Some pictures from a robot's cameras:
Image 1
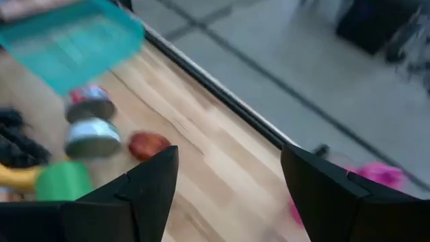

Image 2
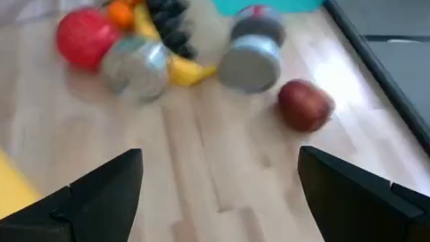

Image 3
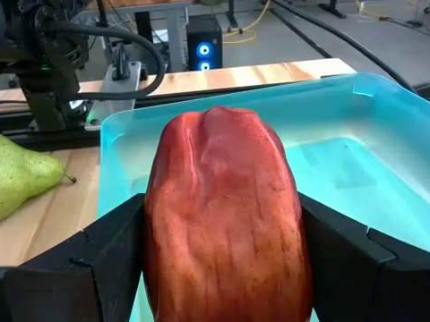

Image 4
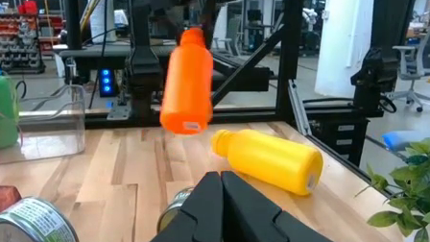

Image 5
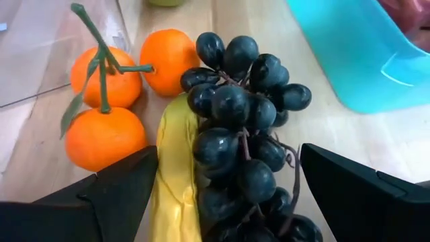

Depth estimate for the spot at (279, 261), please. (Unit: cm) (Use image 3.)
7.7

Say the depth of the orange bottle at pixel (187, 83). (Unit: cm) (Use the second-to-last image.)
46.9

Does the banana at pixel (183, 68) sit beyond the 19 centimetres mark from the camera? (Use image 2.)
Yes.

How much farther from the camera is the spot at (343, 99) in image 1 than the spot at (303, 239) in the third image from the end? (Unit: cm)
177.5

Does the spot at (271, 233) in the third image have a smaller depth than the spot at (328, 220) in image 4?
Yes.

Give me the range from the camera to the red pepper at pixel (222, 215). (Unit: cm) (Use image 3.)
7.9

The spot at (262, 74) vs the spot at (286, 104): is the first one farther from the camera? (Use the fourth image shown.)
Yes.

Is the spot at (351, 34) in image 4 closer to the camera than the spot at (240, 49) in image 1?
No.

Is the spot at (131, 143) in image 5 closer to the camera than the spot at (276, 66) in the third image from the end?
Yes.

